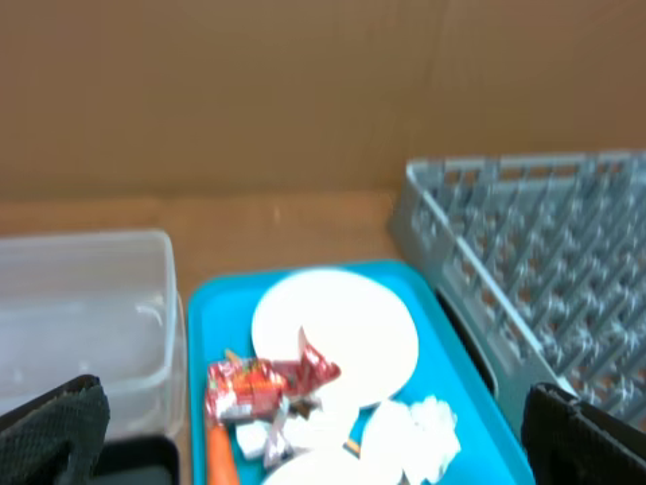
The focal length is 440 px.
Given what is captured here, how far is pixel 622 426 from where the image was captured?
0.235 feet

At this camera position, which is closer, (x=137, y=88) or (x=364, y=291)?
(x=364, y=291)

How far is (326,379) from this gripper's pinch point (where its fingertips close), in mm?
308

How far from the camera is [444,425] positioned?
393 mm

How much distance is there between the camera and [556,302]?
571mm

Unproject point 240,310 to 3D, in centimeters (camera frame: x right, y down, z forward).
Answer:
(-9.9, 8.1, 52.2)

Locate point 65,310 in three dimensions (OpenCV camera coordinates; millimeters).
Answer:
(-294, 78, 491)

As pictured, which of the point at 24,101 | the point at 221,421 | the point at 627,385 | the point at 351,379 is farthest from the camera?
the point at 24,101

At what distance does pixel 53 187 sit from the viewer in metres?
0.63

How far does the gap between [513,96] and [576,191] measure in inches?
7.47

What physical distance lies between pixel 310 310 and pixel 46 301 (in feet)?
0.99

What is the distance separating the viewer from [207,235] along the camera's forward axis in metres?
0.62

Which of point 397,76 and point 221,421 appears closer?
point 221,421

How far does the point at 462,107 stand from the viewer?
691 millimetres

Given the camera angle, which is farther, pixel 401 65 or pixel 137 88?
pixel 401 65

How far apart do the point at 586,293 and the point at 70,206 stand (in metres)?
0.73

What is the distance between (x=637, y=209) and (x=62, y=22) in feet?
2.95

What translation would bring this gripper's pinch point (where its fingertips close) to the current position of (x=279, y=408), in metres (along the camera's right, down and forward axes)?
(-0.036, 0.113, 0.291)

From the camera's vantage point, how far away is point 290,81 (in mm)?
606

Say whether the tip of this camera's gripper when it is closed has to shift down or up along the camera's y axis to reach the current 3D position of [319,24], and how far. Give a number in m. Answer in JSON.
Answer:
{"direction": "up", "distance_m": 0.317}

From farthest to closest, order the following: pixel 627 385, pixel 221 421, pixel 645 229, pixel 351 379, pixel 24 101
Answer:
1. pixel 645 229
2. pixel 24 101
3. pixel 627 385
4. pixel 351 379
5. pixel 221 421

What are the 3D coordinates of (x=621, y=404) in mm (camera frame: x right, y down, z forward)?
(314, 171, 460)

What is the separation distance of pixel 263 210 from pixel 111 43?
297mm

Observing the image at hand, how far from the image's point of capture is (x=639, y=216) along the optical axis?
2.407 ft

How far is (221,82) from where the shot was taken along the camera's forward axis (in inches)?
23.18

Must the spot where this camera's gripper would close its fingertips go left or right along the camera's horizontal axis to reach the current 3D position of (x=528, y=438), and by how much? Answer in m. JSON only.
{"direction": "right", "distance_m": 0.047}

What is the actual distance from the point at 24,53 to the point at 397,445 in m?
0.60
